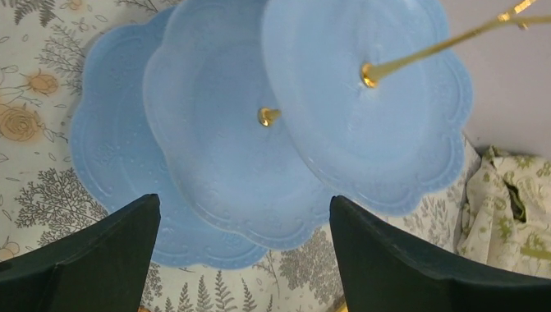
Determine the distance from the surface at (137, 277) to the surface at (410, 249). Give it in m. As the crow flies, the surface at (137, 277) to the surface at (410, 249) is 0.088 m.
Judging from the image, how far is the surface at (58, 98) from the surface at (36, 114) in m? Measured in 3D, the distance from the surface at (58, 98) to the surface at (36, 114) is 0.022 m.
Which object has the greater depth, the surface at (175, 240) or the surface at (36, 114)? Between the surface at (175, 240) and the surface at (36, 114), the one lying at greater depth is the surface at (175, 240).
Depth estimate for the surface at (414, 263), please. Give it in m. The distance from the camera to the surface at (414, 263) is 0.080 m.
